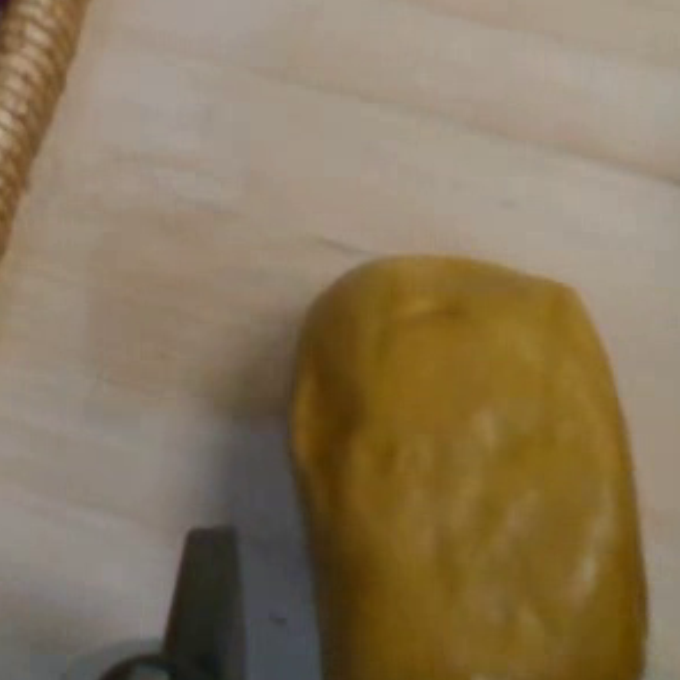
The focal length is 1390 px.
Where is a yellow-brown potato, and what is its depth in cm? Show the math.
Location: (458, 421)
Edge pixels: (312, 540), (635, 496)
Span in the image = sqrt((635 - 312)**2 + (540 - 496)**2) = 326 px
Real span ~ 5.1 cm
Depth = focal length * real span / span in the image = 1390 * 5.1 / 326 = 21.7 cm
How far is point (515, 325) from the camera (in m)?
0.23
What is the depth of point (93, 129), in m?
0.28
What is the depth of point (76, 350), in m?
0.27
